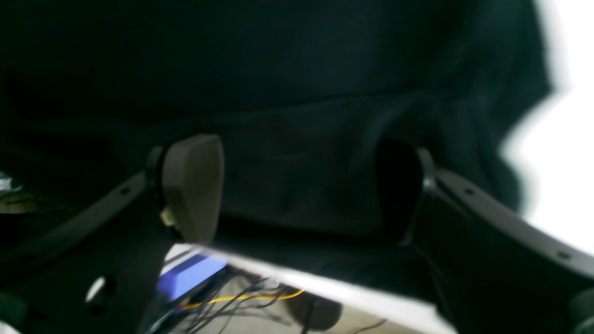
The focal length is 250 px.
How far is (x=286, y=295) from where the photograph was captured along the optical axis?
100.7cm

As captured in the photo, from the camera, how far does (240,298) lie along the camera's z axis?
1038 mm

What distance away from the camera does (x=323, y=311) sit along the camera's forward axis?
971mm

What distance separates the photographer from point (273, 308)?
1.02 m

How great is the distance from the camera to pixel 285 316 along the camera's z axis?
1015 mm

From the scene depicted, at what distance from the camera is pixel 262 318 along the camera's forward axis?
1.03 metres

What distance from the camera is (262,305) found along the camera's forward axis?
103.0 cm

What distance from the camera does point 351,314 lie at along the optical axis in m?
0.97
